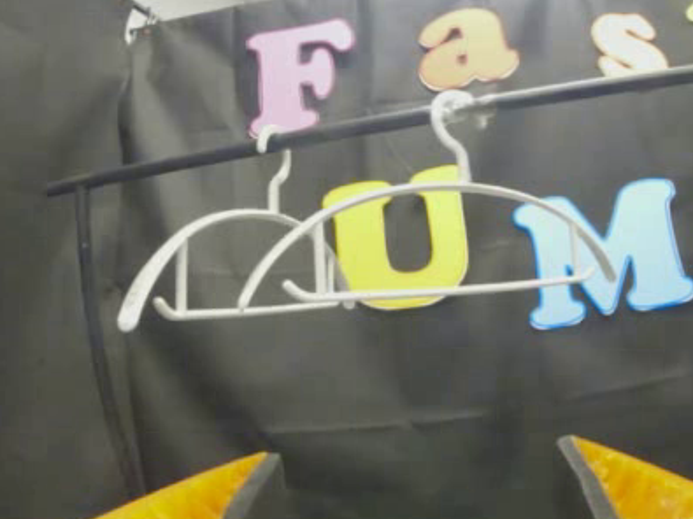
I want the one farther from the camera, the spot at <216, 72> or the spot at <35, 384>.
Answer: The spot at <216, 72> is farther.
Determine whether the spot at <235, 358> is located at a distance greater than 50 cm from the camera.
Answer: Yep.
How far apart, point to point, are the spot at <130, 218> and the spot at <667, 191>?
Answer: About 115.7 cm, straight-line.
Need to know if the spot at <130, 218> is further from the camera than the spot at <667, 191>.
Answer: Yep.
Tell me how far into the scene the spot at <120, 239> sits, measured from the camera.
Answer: About 125.6 cm from the camera.
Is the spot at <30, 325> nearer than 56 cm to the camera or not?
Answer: Nope.
